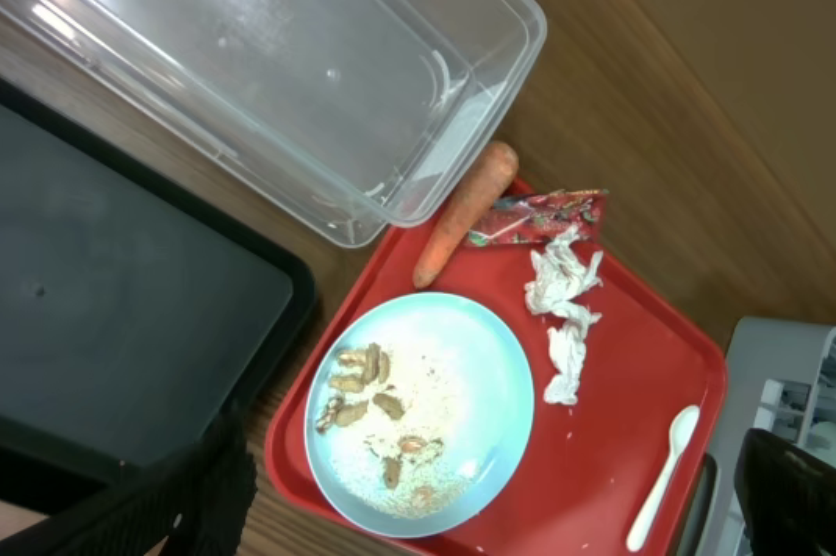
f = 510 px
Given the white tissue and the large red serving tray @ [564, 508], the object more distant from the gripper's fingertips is the large red serving tray.
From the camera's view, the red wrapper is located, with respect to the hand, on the right.
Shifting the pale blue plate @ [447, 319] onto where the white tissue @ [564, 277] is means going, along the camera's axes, 9.9 centimetres to the right, 3.4 centimetres up and 4.2 centimetres forward.
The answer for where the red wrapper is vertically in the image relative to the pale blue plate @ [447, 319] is up.
